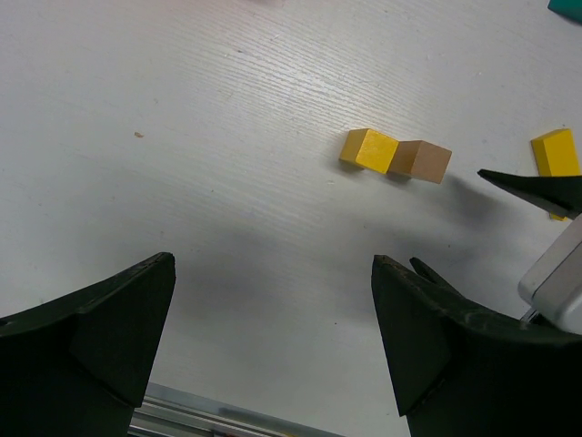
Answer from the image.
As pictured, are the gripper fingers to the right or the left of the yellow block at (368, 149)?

Left.

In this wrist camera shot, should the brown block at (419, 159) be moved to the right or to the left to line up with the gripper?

Left.

